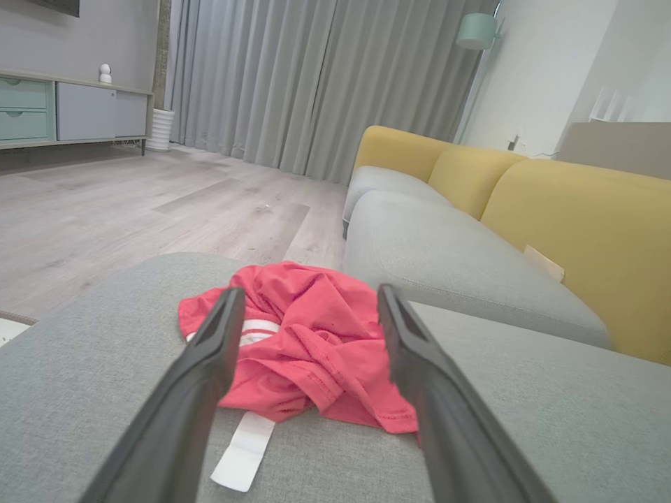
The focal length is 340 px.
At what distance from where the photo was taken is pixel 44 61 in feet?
6.562

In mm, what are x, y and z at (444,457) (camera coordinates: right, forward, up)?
(20, 62, -38)

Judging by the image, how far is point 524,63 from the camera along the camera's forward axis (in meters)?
2.444

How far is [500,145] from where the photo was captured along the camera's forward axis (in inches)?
98.55

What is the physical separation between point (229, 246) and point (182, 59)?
306.9cm

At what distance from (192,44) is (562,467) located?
4.264 metres

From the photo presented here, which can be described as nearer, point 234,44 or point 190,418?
point 190,418

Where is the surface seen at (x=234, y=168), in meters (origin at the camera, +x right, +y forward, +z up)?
(-0.951, 3.190, 0.780)

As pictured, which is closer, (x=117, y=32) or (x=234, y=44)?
(x=117, y=32)

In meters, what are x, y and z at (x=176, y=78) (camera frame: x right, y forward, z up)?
(-1.689, 3.557, 1.846)

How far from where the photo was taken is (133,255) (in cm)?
118.2

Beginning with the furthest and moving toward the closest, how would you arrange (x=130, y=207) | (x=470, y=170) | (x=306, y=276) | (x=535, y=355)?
(x=470, y=170), (x=130, y=207), (x=535, y=355), (x=306, y=276)

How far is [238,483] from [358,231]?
1.041m

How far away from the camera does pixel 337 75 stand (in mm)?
3528

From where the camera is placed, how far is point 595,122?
1.601 metres

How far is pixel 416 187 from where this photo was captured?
86.02 inches

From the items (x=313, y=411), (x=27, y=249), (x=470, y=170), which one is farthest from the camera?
(x=470, y=170)

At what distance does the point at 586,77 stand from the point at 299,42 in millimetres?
2625

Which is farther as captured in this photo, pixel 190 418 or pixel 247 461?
pixel 247 461

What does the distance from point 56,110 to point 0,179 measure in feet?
1.640

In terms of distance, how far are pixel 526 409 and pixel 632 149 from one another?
1.474m

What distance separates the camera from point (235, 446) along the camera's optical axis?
22.5 cm

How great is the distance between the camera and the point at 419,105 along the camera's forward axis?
3.607m
